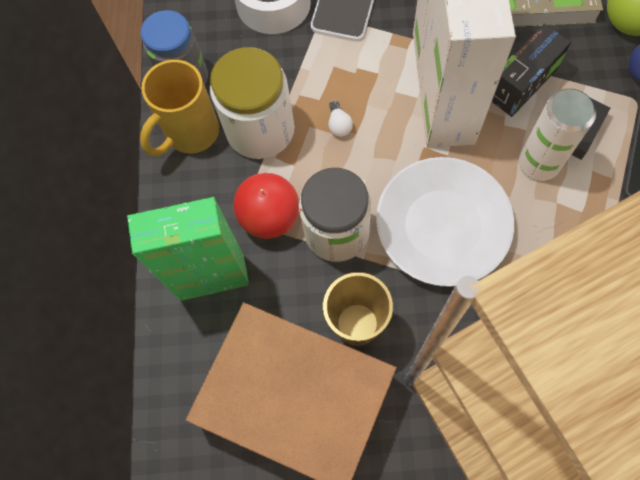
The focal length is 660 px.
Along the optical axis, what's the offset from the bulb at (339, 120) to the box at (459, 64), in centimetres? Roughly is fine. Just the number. -16
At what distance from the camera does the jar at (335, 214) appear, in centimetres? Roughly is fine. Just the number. 69
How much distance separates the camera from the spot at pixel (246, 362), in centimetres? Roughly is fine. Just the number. 69
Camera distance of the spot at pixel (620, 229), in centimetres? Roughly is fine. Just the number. 37
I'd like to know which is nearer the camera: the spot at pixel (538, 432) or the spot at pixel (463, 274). spot at pixel (538, 432)
